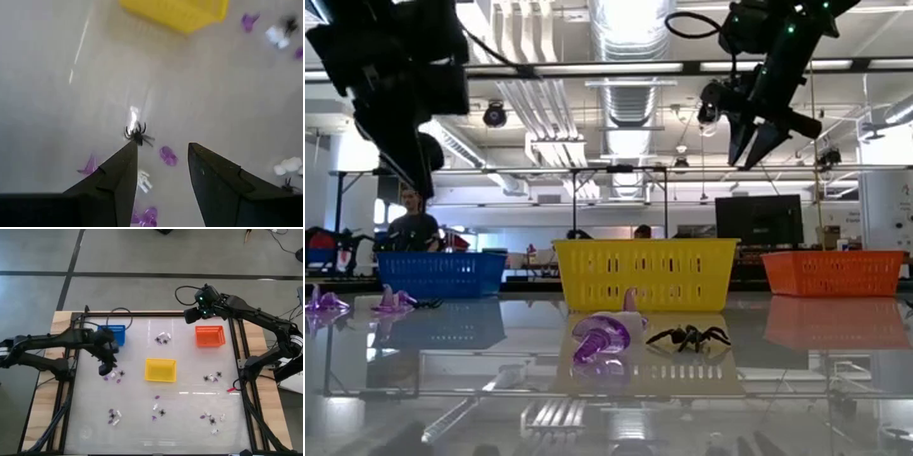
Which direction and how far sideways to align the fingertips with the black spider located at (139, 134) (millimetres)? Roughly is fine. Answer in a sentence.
Compared with the fingertips, the black spider located at (139, 134) sits off to the side by 16 mm to the left.
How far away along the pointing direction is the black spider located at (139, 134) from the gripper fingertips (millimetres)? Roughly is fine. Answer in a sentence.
Ignoring sideways offset, the black spider located at (139, 134) is ahead of the fingertips along the gripper's axis by 104 mm.
